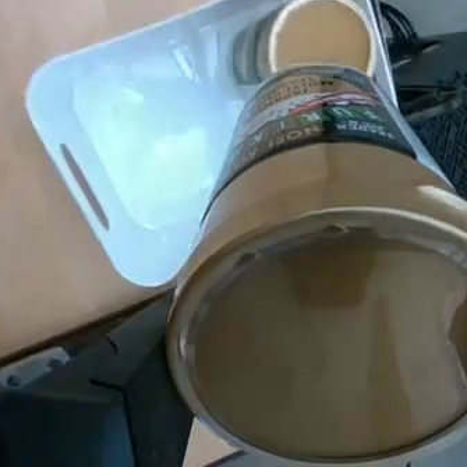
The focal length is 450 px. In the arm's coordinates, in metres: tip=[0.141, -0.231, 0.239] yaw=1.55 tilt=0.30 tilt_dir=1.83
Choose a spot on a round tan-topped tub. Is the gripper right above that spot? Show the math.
Round tan-topped tub: at (340, 293)
Where the gripper would land: (322, 294)
Gap right in the image ~ -0.011 m (measured parallel to the ground, though from here the point appears right of the landing spot)
Gap up in the image ~ 0.018 m
Image right, in the arm's axes = (cos(yaw), sin(yaw)) = (cos(1.55), sin(1.55)) = (0.021, 1.000)
Image up, in the arm's axes = (-sin(yaw), cos(yaw)) = (-1.000, 0.021)
Move = gap right * image right + gap up * image up = -0.011 * (0.021, 1.000) + 0.018 * (-1.000, 0.021) = (-0.018, -0.011) m
New position = tip + move = (0.141, -0.231) + (-0.018, -0.011) = (0.123, -0.242) m
Length of the move = sqrt((-0.018)**2 + (-0.011)**2) = 0.021 m
Lined up (within 0.02 m)? 0.021 >= 0.02, so no
